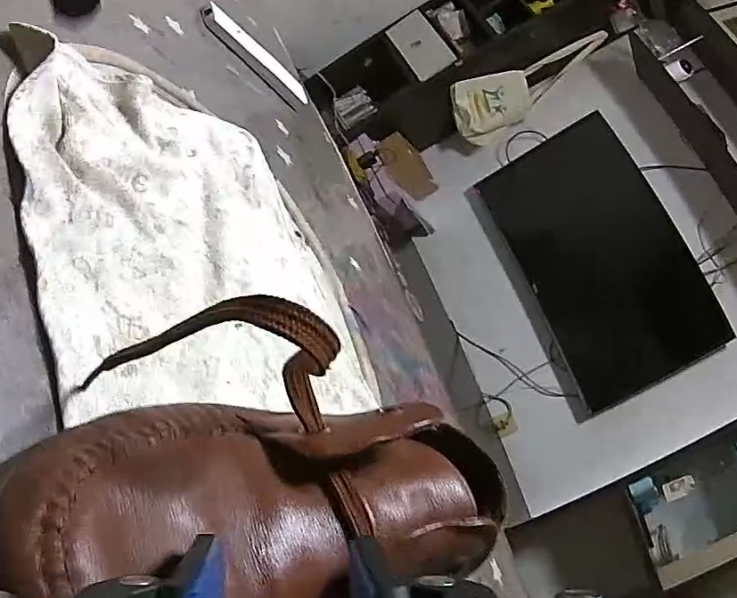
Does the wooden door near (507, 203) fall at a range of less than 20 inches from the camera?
I can't find the wooden door in this picture.
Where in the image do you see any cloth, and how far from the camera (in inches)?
(148, 214), 13.0 inches
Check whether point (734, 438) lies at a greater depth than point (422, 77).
no
